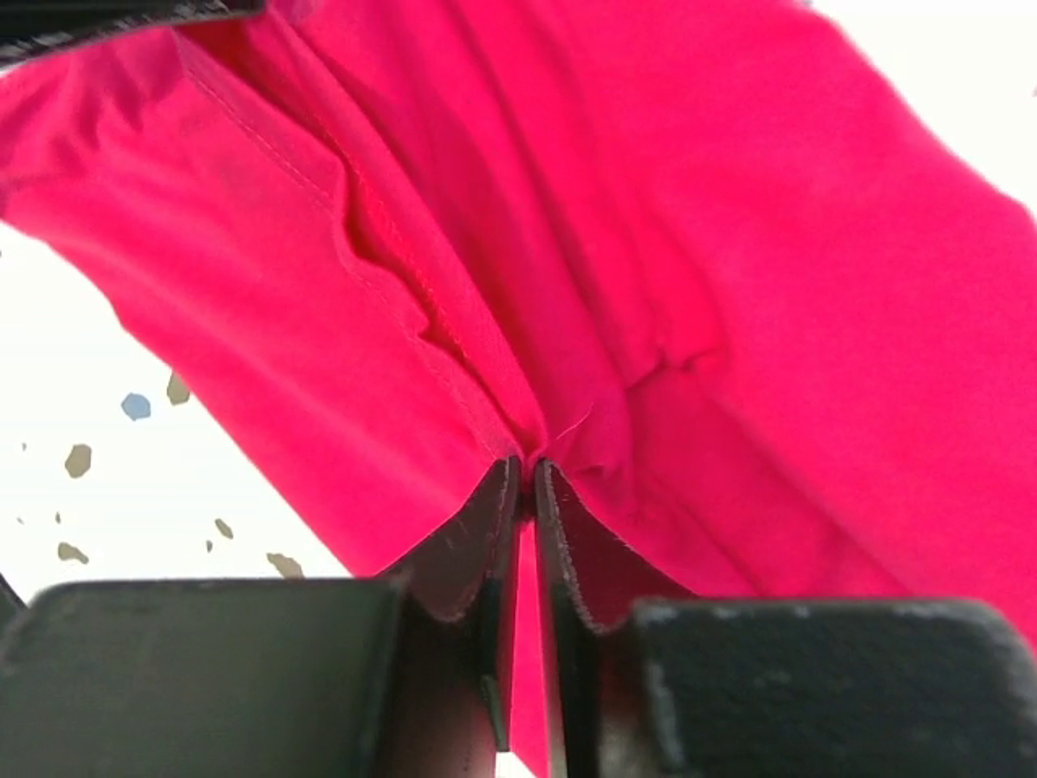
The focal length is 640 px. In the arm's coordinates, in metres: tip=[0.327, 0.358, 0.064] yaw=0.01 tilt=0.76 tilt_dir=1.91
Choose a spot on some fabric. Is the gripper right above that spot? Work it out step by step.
Fabric: pixel (653, 247)
Where the gripper would land: (567, 439)
Offset right in the image ~ 0.024 m
Offset up in the image ~ 0.054 m
Image right, in the arm's axes = (cos(yaw), sin(yaw)) = (cos(0.01), sin(0.01)) = (1.000, 0.010)
Image up, in the arm's axes = (-sin(yaw), cos(yaw)) = (-0.010, 1.000)
Move = offset right * image right + offset up * image up = 0.024 * (1.000, 0.010) + 0.054 * (-0.010, 1.000) = (0.023, 0.054) m
Target = tip + move = (0.327, 0.358) + (0.023, 0.054) = (0.350, 0.412) m
Length of the move = sqrt(0.023**2 + 0.054**2) = 0.059 m
Lined up (within 0.02 m)? 0.059 >= 0.02, so no
